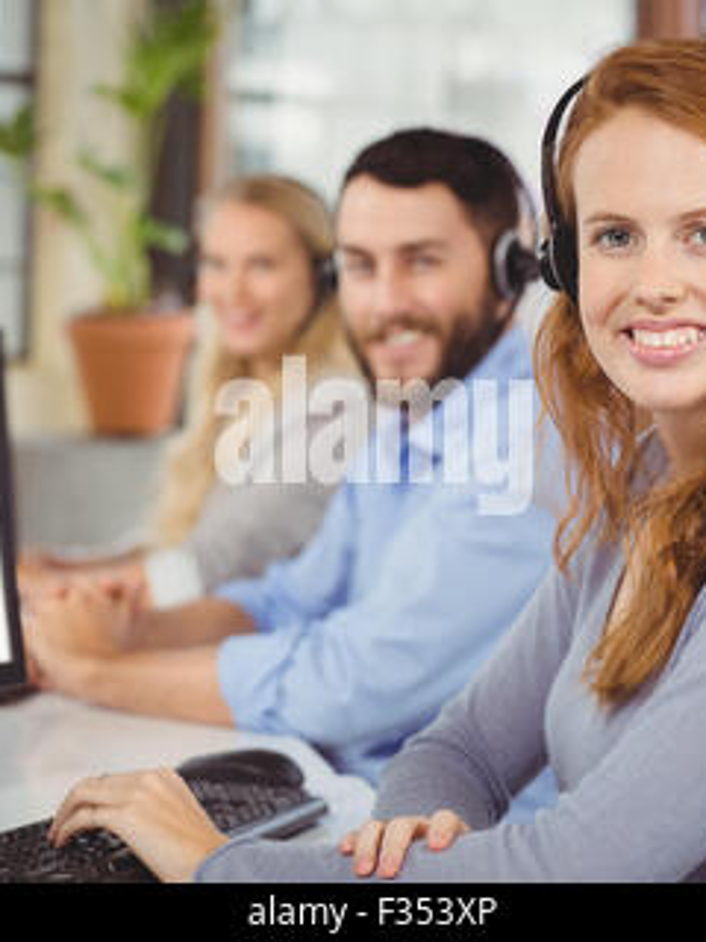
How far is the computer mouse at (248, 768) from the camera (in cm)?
143.9
